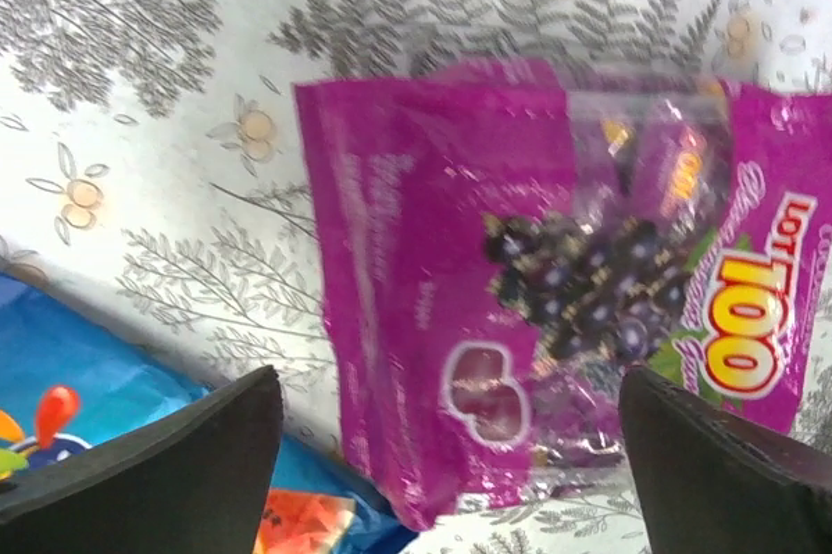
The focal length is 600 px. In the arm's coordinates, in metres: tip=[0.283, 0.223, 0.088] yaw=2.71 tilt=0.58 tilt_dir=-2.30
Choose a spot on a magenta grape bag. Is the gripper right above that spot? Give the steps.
Magenta grape bag: at (518, 274)
Spot straight below the gripper: (436, 348)
Offset right in the picture ≈ 0.023 m
Offset up in the picture ≈ 0.021 m
Picture right, in the arm's axes = (cos(yaw), sin(yaw)) = (cos(2.71), sin(2.71)) = (-0.908, 0.418)
Picture up, in the arm's axes = (-sin(yaw), cos(yaw)) = (-0.418, -0.908)
Move = offset right × picture right + offset up × picture up = 0.023 × (-0.908, 0.418) + 0.021 × (-0.418, -0.908) = (-0.030, -0.009) m
Target = tip + move = (0.283, 0.223) + (-0.030, -0.009) = (0.253, 0.214) m
Length of the move = √((-0.030)² + (-0.009)²) = 0.031 m
Lined up (within 0.02 m)? 0.031 ≥ 0.02, so no
